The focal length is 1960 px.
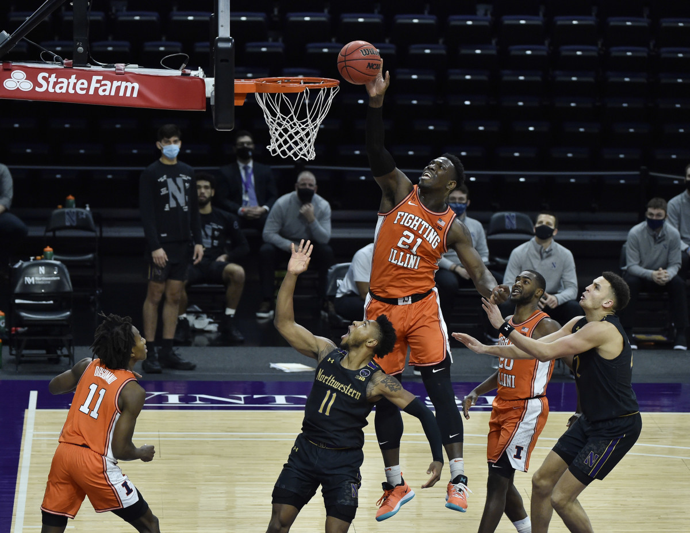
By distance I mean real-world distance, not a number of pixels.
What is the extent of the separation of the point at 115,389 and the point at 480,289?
2799 millimetres

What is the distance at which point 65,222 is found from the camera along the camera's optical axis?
847 inches

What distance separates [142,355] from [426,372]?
6.87ft

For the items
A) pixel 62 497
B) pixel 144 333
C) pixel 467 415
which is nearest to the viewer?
pixel 62 497

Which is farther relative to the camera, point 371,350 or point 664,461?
point 664,461

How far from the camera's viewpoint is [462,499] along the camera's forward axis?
37.4ft

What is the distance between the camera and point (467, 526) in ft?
43.8

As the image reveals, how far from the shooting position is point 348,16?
27.5 m

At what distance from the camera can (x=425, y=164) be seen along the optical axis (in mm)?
25734

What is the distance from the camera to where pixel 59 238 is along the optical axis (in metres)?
23.2

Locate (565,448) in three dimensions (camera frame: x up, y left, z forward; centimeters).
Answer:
(-109, -132, 1176)

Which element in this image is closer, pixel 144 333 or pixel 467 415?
pixel 467 415

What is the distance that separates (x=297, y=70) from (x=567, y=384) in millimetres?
7559

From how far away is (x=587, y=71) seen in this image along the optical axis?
27469 millimetres

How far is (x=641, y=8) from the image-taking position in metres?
29.6

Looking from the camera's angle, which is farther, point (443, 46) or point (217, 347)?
point (443, 46)

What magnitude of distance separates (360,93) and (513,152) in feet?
7.83

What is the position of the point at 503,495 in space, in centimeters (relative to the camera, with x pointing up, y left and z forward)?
(-140, -97, 1200)

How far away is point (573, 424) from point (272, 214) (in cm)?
1004

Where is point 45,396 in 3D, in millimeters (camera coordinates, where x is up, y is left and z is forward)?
(-1205, 2781, 18156)

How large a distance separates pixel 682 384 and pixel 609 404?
8.83 m

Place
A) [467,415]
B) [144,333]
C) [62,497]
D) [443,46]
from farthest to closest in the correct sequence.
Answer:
[443,46], [144,333], [467,415], [62,497]

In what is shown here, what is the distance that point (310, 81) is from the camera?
14.2m
